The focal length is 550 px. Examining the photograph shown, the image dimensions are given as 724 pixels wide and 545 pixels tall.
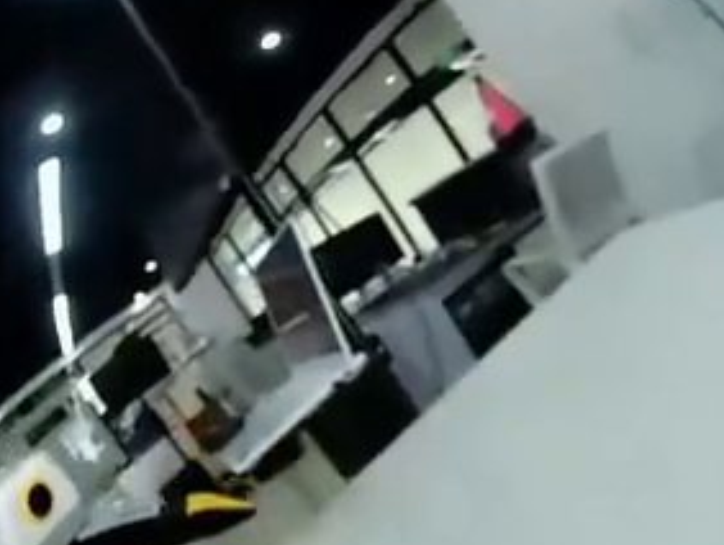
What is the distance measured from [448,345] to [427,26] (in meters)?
2.441

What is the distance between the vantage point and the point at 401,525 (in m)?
0.502

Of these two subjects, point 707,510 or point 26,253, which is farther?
point 26,253

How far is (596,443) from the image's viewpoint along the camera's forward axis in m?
0.435

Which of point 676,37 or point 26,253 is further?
point 26,253

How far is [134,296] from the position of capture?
5987 mm

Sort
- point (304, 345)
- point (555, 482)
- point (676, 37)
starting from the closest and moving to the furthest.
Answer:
point (555, 482), point (304, 345), point (676, 37)

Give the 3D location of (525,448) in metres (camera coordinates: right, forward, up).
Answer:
(0.164, 0.506, -0.174)

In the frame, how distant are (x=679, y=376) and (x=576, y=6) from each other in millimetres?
2376

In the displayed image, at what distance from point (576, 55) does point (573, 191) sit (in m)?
1.024

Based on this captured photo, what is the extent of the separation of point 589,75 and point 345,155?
259.0 centimetres

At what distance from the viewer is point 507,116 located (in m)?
2.509

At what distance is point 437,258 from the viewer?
3.051m

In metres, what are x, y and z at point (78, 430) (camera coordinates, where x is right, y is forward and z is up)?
(-3.319, 5.468, -1.590)

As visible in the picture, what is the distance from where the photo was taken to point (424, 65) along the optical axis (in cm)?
377.5

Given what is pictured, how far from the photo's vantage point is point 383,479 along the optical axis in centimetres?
64.2

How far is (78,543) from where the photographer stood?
0.293m

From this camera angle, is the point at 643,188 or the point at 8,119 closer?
the point at 643,188

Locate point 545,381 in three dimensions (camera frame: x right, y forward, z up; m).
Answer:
(0.227, 0.634, -0.130)

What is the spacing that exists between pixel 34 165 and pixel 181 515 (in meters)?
3.634

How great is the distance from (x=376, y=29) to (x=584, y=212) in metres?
2.525

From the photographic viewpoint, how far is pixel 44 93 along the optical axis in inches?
106.34

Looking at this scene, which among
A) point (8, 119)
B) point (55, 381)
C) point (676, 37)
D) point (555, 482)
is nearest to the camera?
point (555, 482)
